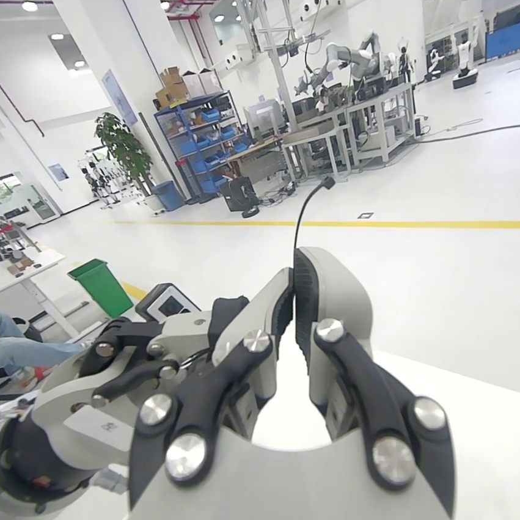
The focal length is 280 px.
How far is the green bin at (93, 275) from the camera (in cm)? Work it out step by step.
Real span ≈ 24.2 cm
Edge pixels: (92, 296), (113, 275)
Apparent span = √((113 - 92)² + (296 - 275)²) = 30 px
Distance from the camera = focal length · real span / apparent span = 280 · 24.2 / 30 = 225.9 cm
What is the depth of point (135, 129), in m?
4.314
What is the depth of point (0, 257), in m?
2.035
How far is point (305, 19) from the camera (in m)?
4.097
